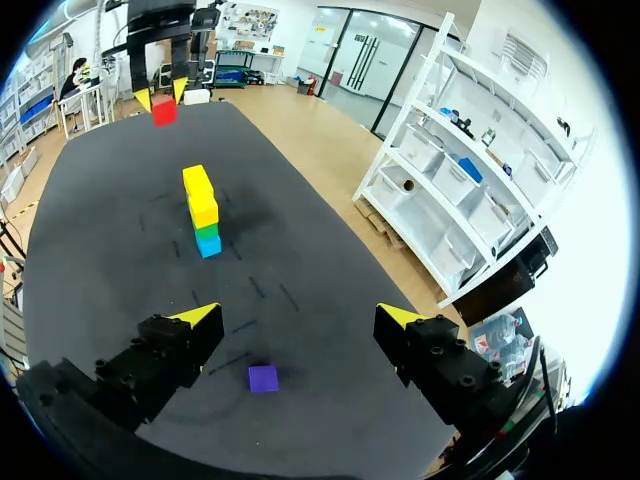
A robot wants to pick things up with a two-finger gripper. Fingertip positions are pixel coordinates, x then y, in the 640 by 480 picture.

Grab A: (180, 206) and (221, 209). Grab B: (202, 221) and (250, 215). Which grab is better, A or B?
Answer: A

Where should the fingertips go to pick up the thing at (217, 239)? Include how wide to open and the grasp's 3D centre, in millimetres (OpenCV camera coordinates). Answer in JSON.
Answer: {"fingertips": [[182, 209], [219, 199]], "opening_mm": 54, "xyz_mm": [-145, -40, 264]}

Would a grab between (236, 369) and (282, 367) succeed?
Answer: Yes

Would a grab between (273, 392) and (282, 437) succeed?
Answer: No

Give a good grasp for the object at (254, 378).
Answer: [[238, 379], [282, 377]]

